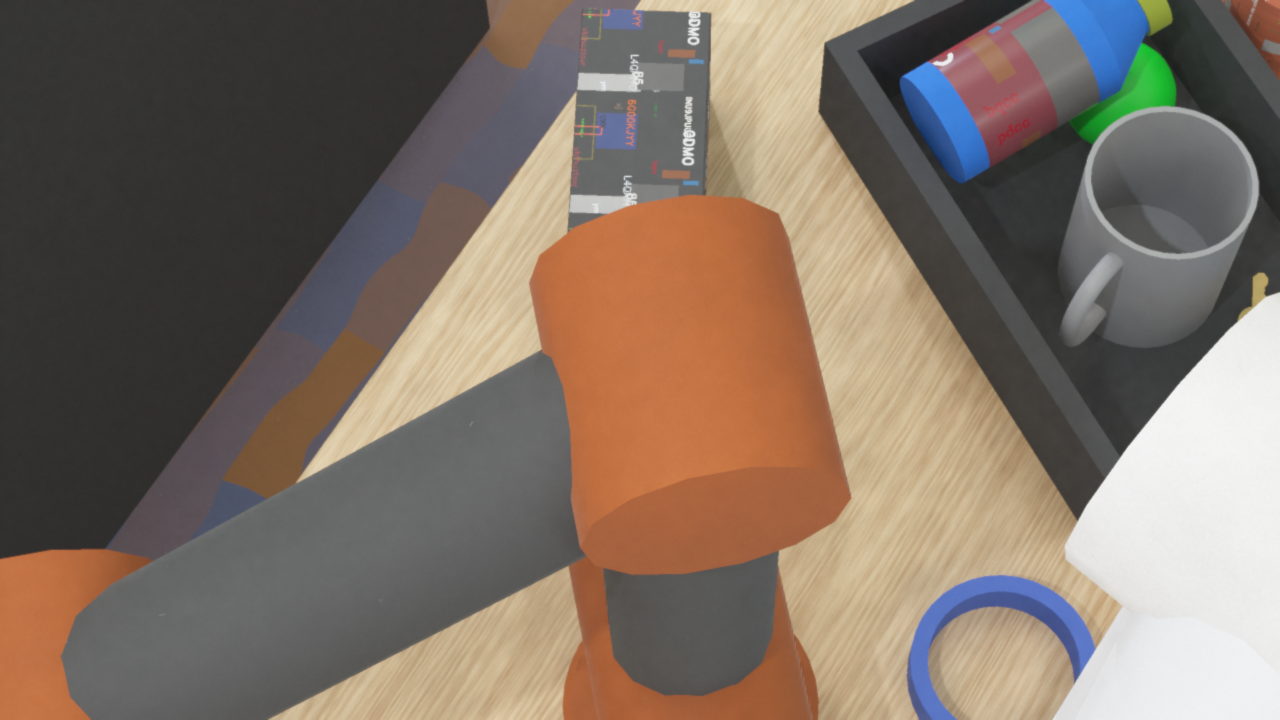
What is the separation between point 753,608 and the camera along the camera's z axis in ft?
3.559

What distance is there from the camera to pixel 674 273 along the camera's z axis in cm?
90.5

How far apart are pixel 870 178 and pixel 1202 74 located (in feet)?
0.628

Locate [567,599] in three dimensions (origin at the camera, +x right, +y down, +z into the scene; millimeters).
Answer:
(-37, 124, 1353)

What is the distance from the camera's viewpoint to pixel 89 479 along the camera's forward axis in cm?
192.7

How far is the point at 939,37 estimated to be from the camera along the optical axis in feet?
4.698

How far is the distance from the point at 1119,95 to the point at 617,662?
0.442 m

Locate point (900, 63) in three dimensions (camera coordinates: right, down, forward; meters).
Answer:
(0.143, -0.162, 1.436)

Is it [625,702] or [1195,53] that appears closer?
[625,702]

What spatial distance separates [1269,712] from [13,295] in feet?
3.633

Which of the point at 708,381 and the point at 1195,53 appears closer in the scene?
the point at 708,381

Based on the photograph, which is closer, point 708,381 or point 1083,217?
point 708,381

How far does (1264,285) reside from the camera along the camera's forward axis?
1.413 meters

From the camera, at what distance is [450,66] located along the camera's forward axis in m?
2.166

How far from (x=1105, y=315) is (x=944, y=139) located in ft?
0.419

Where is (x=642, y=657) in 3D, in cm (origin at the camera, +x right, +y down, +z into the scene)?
(0.1, 12.8, 113.0)

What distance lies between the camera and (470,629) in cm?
134.7

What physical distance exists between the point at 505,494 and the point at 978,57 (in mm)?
522

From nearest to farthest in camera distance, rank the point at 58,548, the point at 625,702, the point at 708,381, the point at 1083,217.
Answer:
the point at 708,381 → the point at 625,702 → the point at 1083,217 → the point at 58,548

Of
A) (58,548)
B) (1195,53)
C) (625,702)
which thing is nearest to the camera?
(625,702)

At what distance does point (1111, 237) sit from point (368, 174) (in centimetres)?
93.2

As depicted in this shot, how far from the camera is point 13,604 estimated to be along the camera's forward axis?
1001 mm

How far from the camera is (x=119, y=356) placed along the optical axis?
73.49 inches
